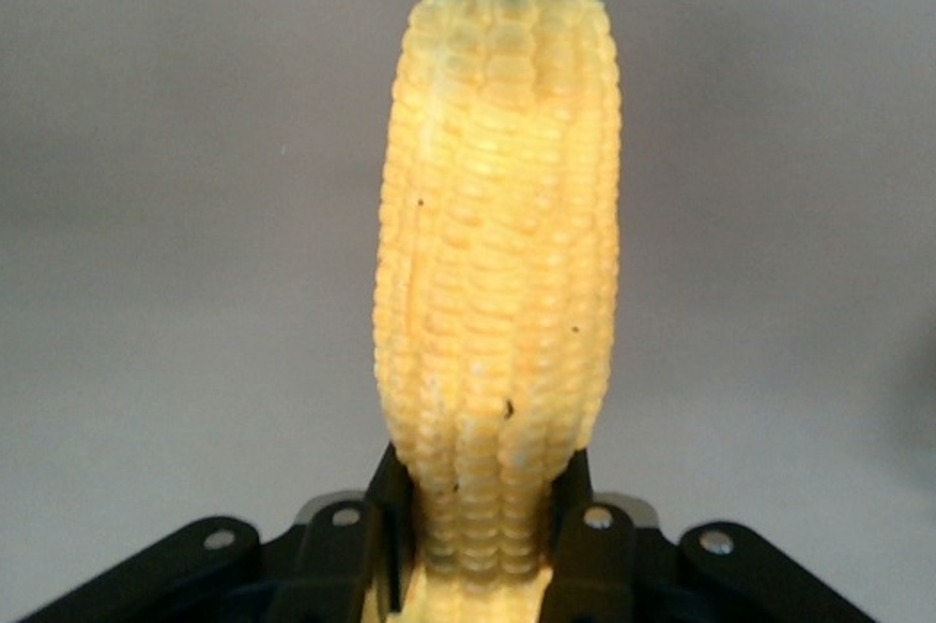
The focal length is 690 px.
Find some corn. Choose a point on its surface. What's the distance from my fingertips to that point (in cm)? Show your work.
Where the fingertips would meet: pixel (493, 466), depth ≈ 16.4 cm
Corn: pixel (495, 275), depth ≈ 12.1 cm
Forward = object depth − fingertip depth = 12.1 − 16.4 = -4.3 cm
Right of the fingertips ≈ 0.3 cm
Down from the fingertips ≈ -4.9 cm
Total distance = √(forward² + right² + down²) = √((-4.3)² + 0.3² + (-4.9)²) = 6.5 cm
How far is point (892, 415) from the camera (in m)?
0.486
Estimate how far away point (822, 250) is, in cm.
40.3
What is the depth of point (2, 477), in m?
0.392
